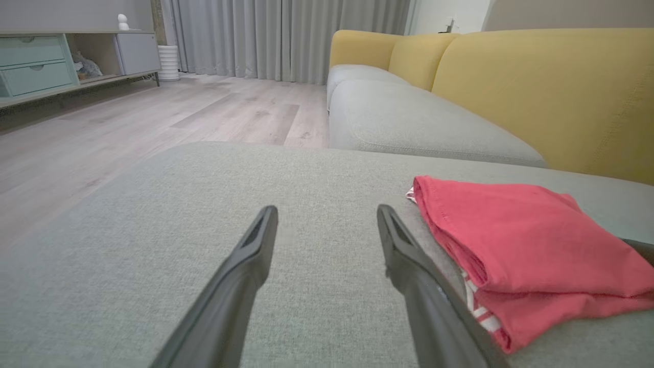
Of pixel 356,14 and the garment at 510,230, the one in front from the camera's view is the garment at 510,230.
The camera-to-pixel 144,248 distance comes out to 8 in.
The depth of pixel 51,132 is 52 in.
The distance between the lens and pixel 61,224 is 10 in.
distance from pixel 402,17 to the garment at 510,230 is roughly 150 in
